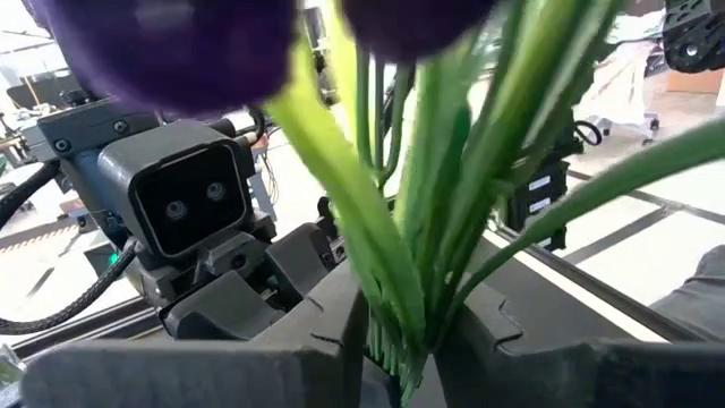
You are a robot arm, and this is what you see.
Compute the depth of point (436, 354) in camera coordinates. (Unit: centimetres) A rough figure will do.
9 centimetres
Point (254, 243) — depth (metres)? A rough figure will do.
0.16 metres
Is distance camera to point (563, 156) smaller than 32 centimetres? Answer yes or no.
no
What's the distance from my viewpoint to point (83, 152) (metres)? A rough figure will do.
0.18 metres
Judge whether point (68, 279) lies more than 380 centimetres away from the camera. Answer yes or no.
no
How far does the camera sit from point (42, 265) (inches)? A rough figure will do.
116 inches
